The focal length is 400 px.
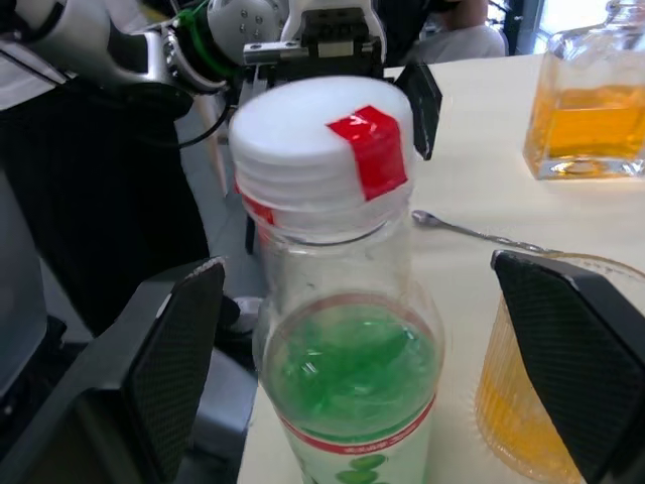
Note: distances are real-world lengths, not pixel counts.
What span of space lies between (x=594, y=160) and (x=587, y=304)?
356mm

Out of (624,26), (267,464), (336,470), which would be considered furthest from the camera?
(624,26)

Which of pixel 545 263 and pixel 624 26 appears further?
pixel 624 26

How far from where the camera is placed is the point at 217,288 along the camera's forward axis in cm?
9.3

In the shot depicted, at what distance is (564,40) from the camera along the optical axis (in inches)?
12.70

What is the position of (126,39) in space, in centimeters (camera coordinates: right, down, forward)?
(-17.6, -17.6, 35.3)

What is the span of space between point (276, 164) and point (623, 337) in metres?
0.063

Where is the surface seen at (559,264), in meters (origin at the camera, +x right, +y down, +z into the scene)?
(0.050, 0.006, 0.084)

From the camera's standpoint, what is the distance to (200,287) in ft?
0.273

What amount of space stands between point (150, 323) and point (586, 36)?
386 mm

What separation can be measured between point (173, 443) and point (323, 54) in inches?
8.14

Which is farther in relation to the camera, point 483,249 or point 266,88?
point 483,249

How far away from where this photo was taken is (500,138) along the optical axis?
44.0cm

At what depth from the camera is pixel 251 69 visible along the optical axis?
0.750 ft

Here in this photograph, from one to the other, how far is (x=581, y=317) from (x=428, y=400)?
0.064 metres

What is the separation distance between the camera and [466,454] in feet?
0.673

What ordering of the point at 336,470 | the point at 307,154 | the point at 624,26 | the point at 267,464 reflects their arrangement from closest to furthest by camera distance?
the point at 307,154 < the point at 336,470 < the point at 267,464 < the point at 624,26

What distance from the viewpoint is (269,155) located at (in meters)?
0.070

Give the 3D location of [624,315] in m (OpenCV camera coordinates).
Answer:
(0.050, 0.013, 0.066)

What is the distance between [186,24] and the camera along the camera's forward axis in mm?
330

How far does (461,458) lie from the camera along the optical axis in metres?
0.204

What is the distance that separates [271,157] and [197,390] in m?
0.046

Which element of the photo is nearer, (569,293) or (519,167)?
(569,293)
